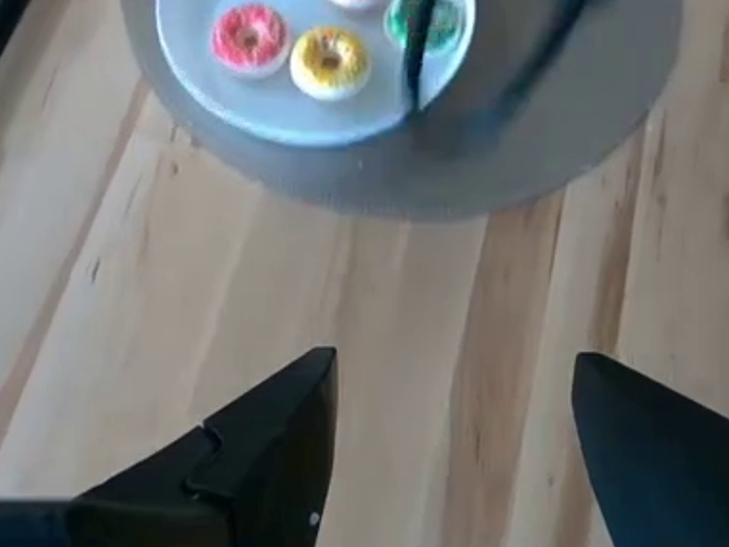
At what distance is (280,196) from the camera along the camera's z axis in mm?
388

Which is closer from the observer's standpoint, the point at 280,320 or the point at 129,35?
the point at 280,320

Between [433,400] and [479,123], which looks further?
[479,123]

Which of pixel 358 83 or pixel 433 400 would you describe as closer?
pixel 433 400

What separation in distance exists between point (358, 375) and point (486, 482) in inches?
3.72

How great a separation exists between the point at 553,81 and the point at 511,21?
5.4 cm

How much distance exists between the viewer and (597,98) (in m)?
0.404

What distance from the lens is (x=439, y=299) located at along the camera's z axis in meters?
0.367

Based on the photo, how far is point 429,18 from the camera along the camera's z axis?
39.4 centimetres

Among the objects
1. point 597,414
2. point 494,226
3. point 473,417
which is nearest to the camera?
point 597,414

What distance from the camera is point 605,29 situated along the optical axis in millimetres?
420

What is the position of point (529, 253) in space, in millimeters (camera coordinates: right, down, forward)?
(101, -12, 374)

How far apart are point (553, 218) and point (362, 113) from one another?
0.452 feet

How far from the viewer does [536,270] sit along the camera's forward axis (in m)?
0.371

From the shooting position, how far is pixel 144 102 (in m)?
0.408

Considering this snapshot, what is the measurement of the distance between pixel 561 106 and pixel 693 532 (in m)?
0.374

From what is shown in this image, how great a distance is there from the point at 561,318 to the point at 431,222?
0.098m

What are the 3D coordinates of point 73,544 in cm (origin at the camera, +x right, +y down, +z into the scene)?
(-1.6, 1.5, 3.6)

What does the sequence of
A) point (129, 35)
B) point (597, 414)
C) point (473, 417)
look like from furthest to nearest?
1. point (129, 35)
2. point (473, 417)
3. point (597, 414)

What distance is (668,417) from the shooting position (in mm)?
78

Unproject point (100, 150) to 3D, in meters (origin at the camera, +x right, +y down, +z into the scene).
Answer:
(-0.164, -0.077, 0.398)

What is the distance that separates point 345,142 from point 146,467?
343 millimetres

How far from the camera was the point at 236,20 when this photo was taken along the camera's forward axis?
39.6 centimetres
